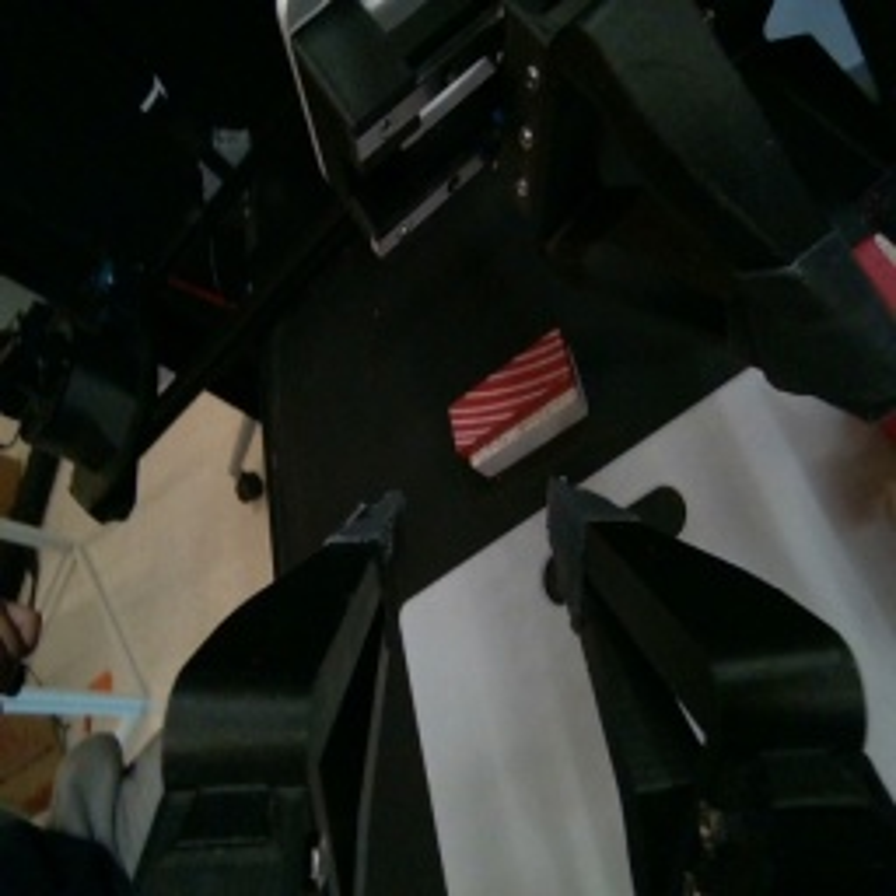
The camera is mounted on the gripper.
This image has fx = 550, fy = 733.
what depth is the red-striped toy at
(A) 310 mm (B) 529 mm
A
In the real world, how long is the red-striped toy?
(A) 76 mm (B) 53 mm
A
